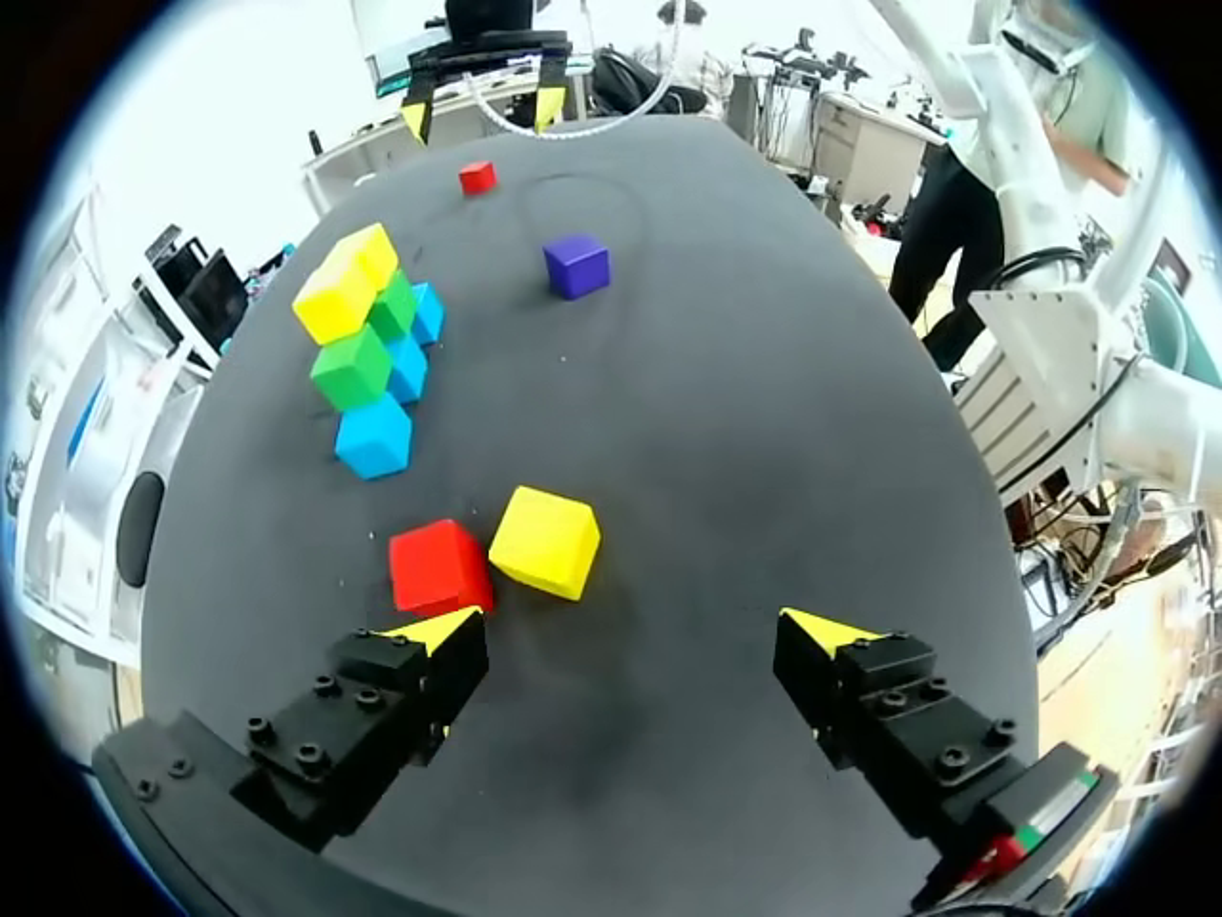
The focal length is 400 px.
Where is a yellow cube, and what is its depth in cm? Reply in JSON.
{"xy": [545, 543], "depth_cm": 13.8}
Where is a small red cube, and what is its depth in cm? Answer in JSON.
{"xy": [478, 180], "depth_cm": 34.4}
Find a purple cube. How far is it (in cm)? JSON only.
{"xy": [579, 258], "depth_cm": 22.0}
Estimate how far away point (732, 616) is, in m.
0.150
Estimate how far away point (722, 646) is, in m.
0.144
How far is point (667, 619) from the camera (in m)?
0.151
